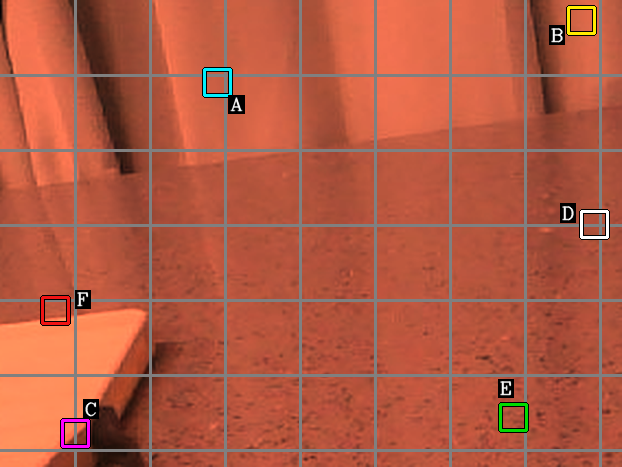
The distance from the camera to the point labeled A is 73.5 centimetres.
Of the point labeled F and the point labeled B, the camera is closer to the point labeled F.
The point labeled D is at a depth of 50.1 centimetres.
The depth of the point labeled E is 33.6 centimetres.
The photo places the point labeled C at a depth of 34.3 centimetres.
